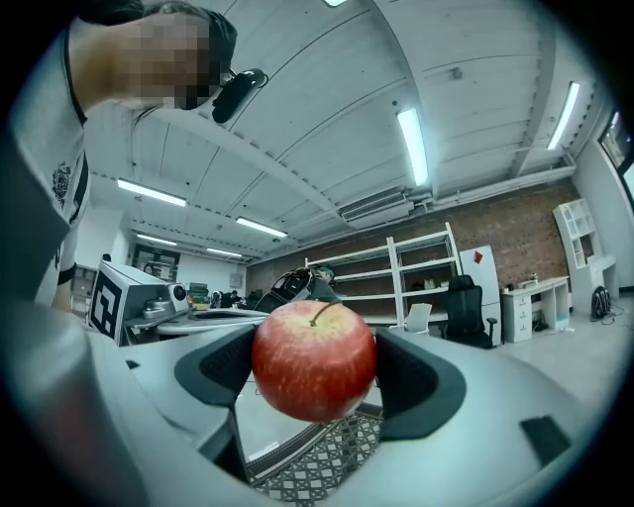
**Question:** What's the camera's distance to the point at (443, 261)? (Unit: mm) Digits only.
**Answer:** 1797

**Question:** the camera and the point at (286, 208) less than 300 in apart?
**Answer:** Yes.

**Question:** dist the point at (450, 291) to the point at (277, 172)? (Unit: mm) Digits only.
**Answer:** 2693

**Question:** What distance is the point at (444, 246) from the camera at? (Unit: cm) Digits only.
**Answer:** 223.3

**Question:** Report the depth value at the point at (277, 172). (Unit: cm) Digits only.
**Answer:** 180.4

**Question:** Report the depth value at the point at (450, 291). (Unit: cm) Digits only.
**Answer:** 146.1

